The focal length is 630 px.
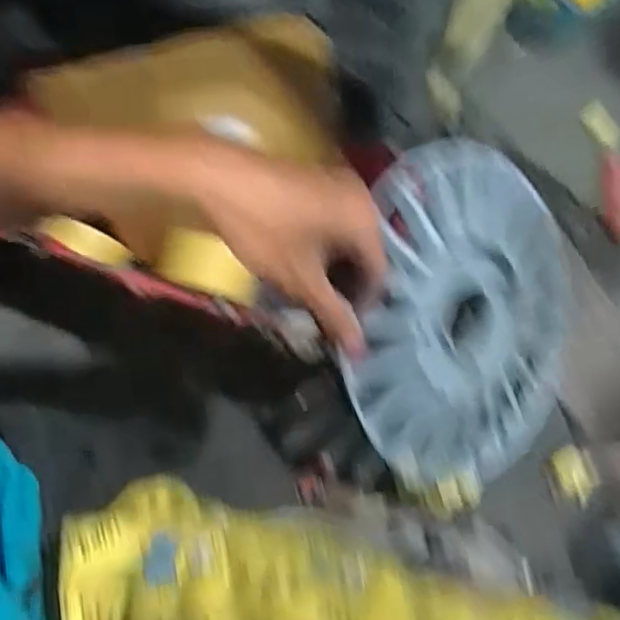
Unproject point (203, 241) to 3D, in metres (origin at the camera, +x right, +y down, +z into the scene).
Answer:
(-0.106, -0.068, 0.628)

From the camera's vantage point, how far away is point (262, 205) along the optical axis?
319mm

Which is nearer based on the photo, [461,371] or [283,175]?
[283,175]

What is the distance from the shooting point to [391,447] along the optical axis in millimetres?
569

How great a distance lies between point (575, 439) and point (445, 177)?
340mm

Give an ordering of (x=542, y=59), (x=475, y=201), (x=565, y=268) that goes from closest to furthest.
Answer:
(x=475, y=201), (x=565, y=268), (x=542, y=59)

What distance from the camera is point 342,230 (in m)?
0.344

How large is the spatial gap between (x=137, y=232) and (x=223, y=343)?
0.164 metres

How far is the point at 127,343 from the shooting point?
68.9cm

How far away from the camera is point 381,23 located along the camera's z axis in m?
0.481

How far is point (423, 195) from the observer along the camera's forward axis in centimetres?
56.5

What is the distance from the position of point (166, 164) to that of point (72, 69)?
0.333 m

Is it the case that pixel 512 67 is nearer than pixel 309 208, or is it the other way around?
pixel 309 208

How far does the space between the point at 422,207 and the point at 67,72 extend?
34.4 cm

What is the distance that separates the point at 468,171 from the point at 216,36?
0.843 ft

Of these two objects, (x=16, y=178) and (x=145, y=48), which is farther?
(x=145, y=48)

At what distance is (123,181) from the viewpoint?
31.3 cm

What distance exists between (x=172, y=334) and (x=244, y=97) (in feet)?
0.859

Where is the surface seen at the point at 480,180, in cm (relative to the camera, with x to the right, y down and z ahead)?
(16.3, -12.4, 60.4)

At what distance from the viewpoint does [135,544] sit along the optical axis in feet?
0.958

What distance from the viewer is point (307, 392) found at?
2.308 ft

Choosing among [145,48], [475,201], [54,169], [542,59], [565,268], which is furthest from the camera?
[542,59]

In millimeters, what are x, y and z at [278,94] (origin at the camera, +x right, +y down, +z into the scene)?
(-29, -201, 588)
